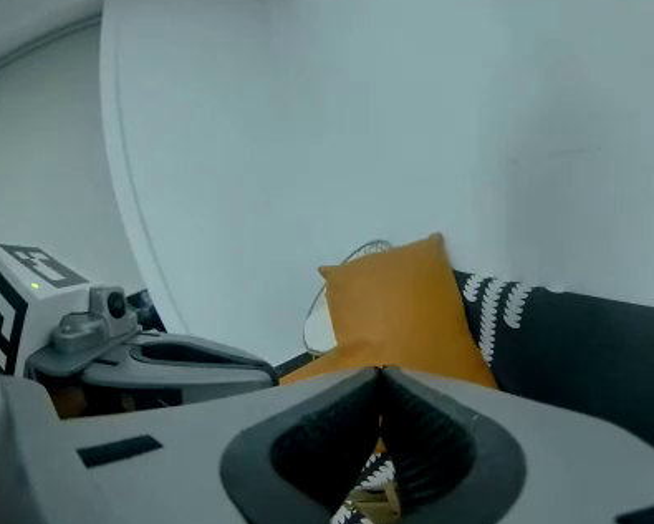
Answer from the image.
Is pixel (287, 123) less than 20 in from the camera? no
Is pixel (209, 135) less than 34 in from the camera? no
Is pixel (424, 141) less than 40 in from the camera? yes
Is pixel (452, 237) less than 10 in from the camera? no
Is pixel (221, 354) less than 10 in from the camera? yes
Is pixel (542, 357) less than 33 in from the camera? yes
